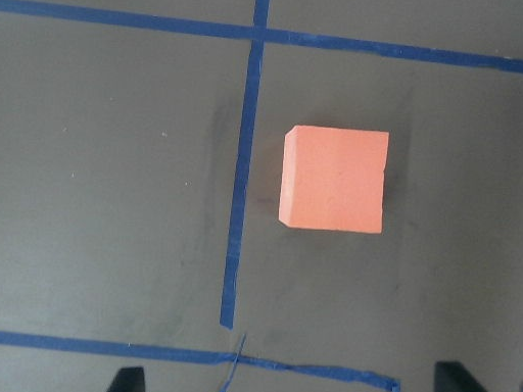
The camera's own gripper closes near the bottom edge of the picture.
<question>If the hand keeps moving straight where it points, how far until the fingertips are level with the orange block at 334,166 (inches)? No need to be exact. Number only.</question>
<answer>5</answer>
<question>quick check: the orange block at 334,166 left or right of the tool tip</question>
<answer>right</answer>
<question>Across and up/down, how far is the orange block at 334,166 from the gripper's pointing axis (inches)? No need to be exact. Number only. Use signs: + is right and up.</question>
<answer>(1, 3)</answer>
